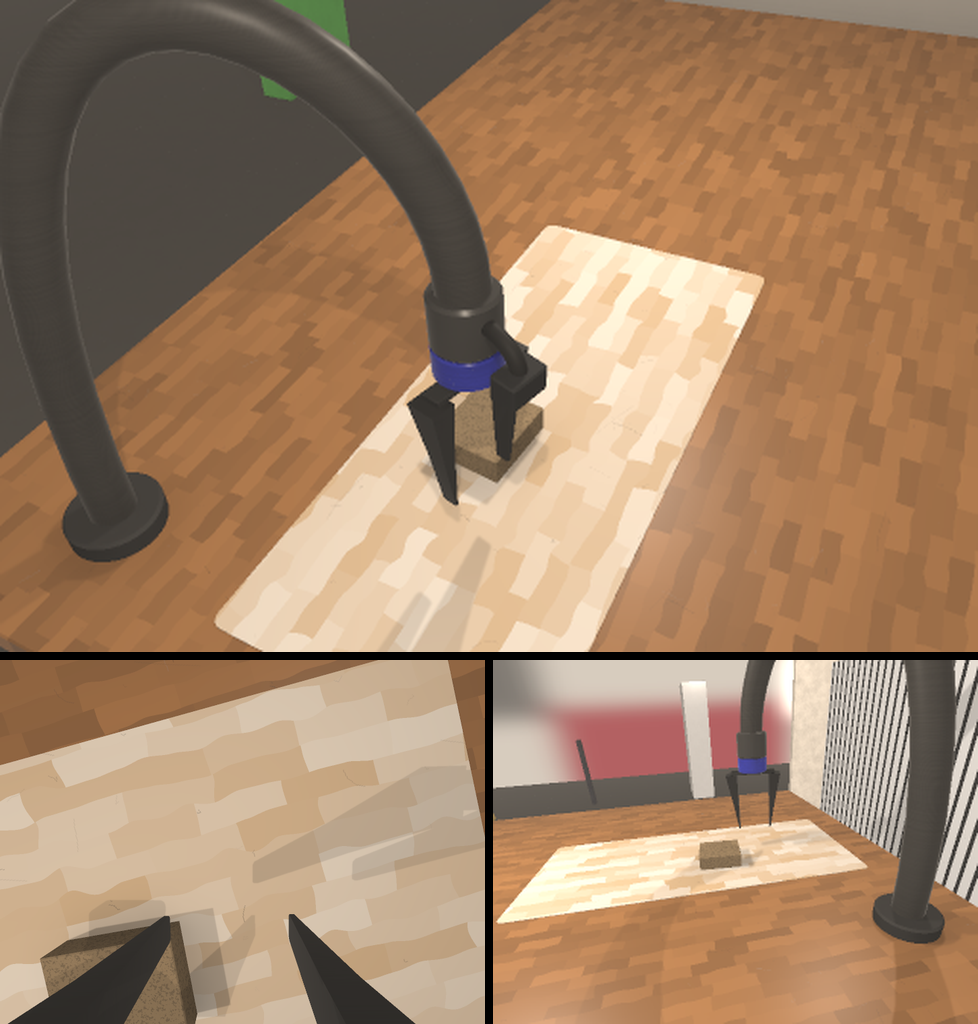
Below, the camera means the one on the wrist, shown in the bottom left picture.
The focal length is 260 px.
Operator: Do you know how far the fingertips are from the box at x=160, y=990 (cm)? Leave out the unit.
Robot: 7.4
